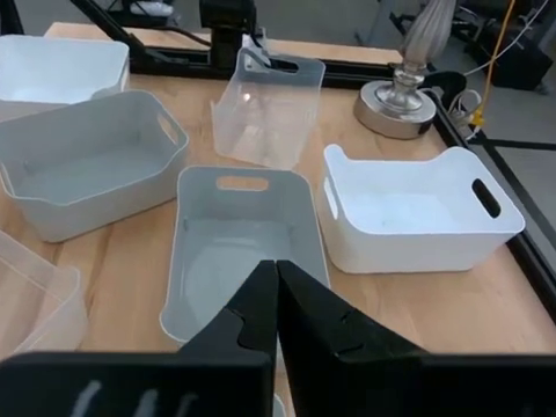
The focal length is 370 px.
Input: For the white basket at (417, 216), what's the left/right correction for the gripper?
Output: Right: 217mm
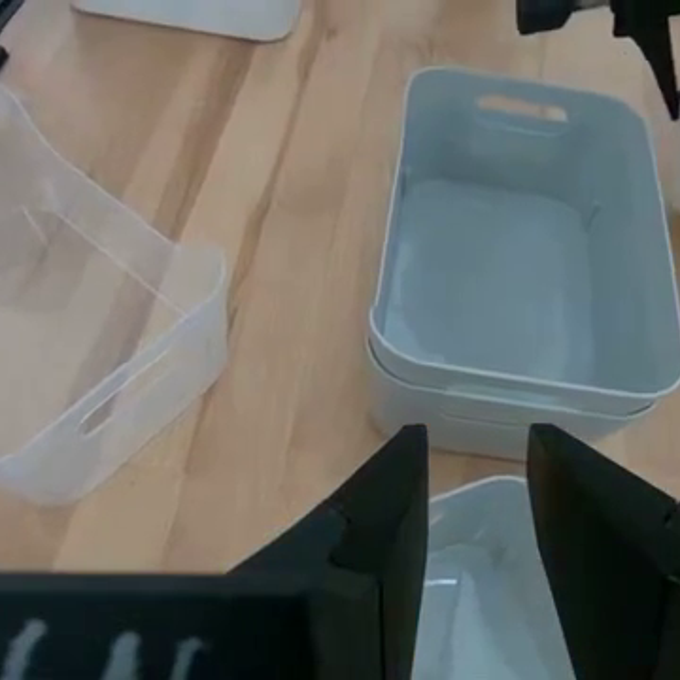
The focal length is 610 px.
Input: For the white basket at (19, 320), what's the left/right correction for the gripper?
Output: Left: 229mm
